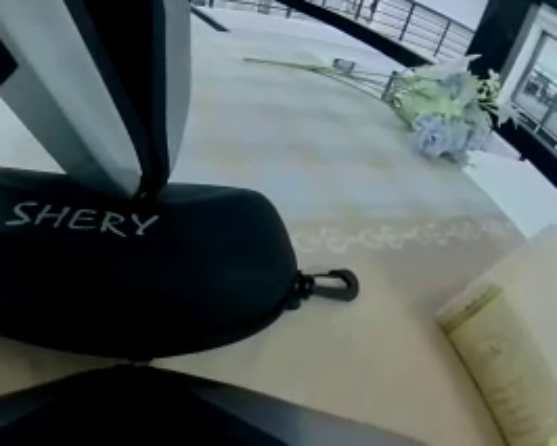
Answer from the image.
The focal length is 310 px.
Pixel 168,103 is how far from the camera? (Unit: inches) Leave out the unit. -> 3.9
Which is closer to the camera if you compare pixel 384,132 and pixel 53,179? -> pixel 53,179
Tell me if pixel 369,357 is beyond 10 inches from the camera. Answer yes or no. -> no
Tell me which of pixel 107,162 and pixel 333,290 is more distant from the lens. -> pixel 333,290
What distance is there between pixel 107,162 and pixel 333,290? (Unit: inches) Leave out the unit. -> 5.1
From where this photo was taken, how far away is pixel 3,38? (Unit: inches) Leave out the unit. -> 2.0
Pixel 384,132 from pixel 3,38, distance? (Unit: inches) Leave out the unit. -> 14.0
